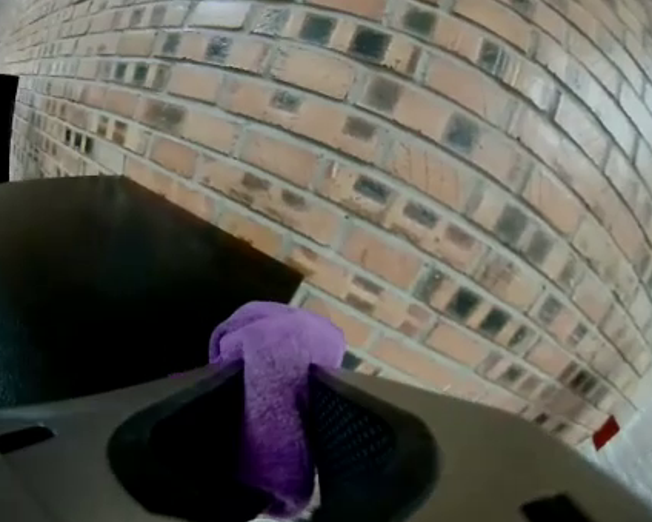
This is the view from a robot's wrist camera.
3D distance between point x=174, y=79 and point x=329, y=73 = 258 millimeters
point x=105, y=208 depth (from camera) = 210 millimeters
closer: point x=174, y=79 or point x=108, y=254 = Point x=108, y=254
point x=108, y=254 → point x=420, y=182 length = 363 millimeters
